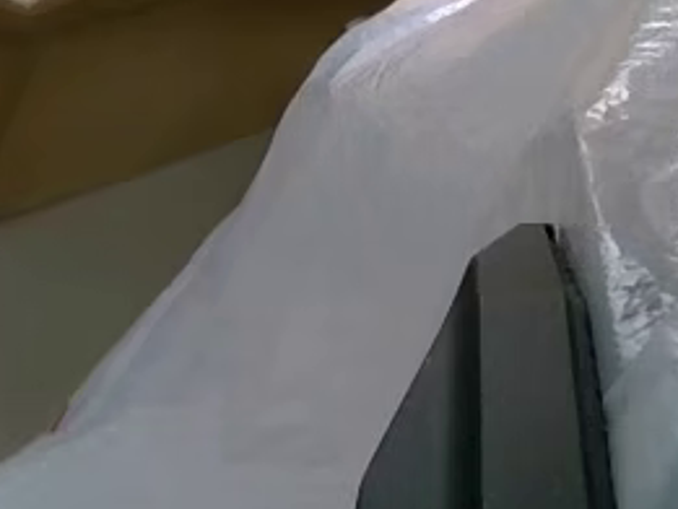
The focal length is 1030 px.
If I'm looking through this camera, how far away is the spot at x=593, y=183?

Approximately 8 cm.

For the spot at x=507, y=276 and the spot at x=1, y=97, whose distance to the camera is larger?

The spot at x=1, y=97.

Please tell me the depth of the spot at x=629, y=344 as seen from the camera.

Approximately 7 cm.

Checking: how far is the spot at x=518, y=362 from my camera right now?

Approximately 7 cm.

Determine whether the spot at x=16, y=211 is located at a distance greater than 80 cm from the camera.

No.

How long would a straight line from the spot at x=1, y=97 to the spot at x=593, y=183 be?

Approximately 26 cm.

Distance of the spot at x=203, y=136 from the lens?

Approximately 34 cm.

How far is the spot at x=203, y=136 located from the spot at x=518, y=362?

Approximately 29 cm.

